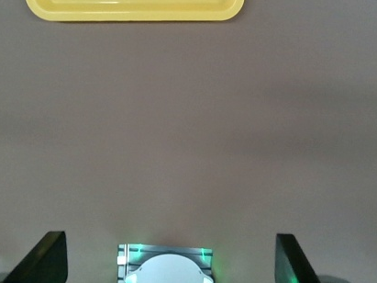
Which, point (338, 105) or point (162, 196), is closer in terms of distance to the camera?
point (338, 105)

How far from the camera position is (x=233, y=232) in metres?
0.746

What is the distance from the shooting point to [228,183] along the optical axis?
0.697 metres

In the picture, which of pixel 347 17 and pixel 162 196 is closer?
pixel 347 17

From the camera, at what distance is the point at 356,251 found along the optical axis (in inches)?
30.28

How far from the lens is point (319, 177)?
0.691m

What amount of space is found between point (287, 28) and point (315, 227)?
16.24 inches

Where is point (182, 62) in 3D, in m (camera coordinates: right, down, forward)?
(-0.011, -0.135, 0.596)

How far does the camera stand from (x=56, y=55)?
23.28 inches

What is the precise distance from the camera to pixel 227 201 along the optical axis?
0.714 m

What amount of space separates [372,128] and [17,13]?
2.135 ft

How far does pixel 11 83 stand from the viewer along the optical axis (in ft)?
2.007

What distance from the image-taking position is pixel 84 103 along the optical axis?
2.057ft

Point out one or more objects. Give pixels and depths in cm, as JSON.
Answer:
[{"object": "yellow tray", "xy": [133, 0], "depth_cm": 55.4}]

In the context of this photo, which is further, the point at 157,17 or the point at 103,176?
the point at 103,176

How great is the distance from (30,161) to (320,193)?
0.562 meters

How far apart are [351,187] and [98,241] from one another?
1.717 feet

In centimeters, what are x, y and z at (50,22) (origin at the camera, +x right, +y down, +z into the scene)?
(-22.5, -19.4, 56.8)
